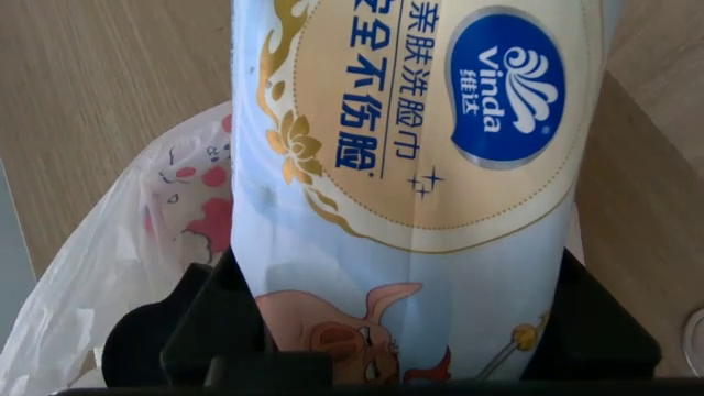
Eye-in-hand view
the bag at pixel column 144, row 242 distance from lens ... 18 cm.
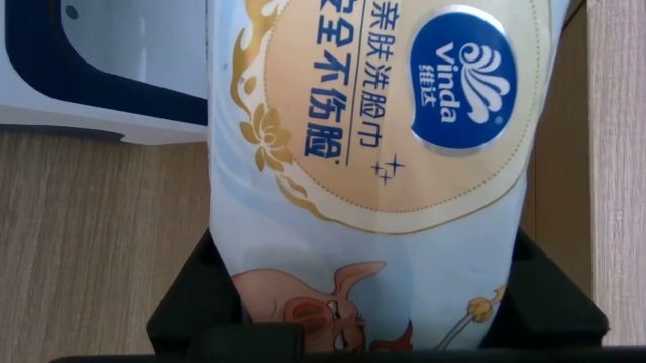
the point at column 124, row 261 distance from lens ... 18 cm.
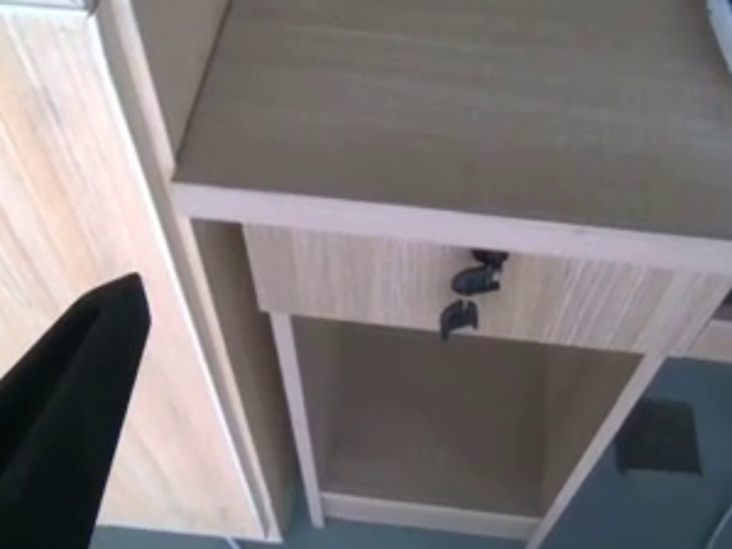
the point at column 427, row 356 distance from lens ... 98 cm.
